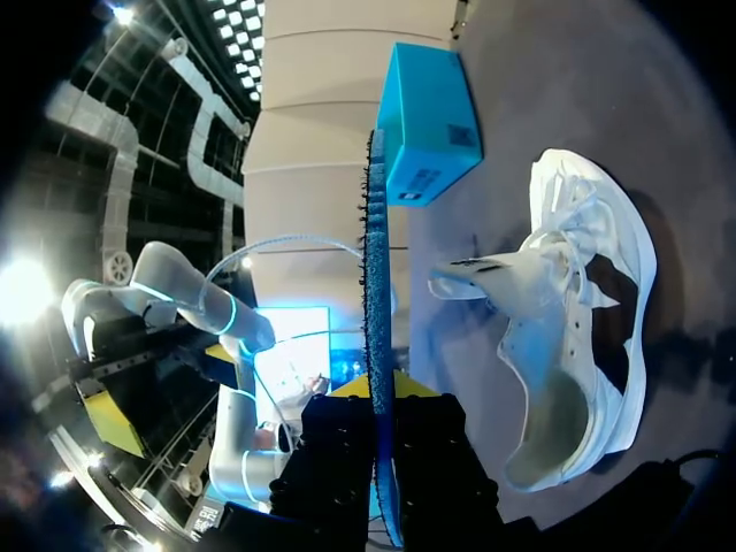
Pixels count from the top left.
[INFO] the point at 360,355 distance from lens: 2.19 meters
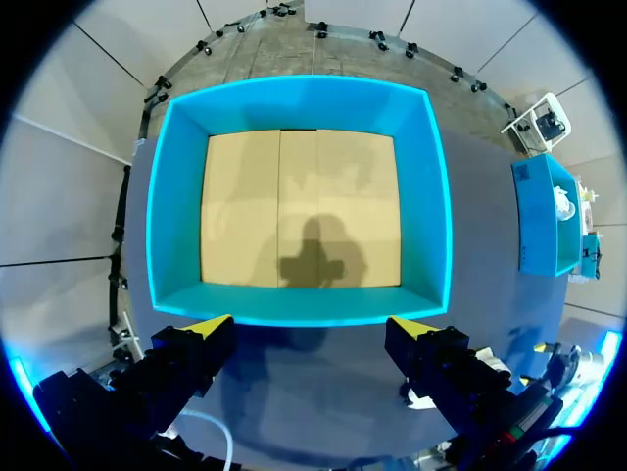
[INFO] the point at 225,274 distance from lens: 0.34 meters
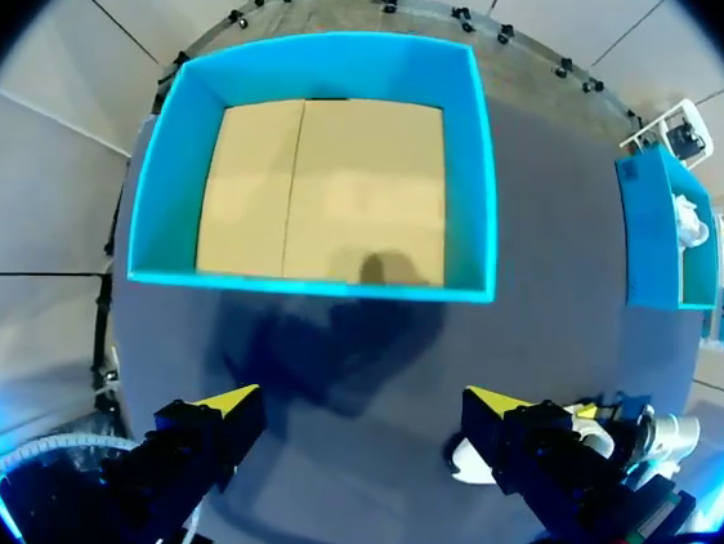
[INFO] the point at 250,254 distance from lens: 0.35 meters
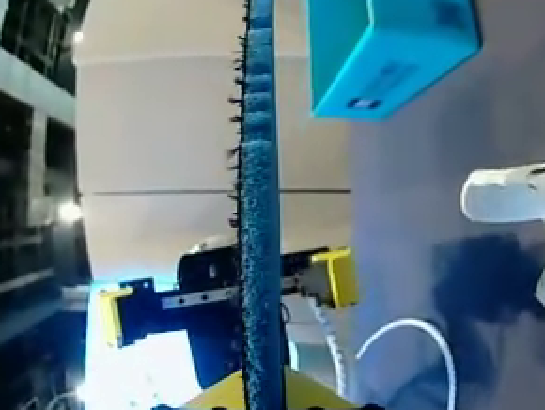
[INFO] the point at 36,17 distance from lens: 5.05 meters
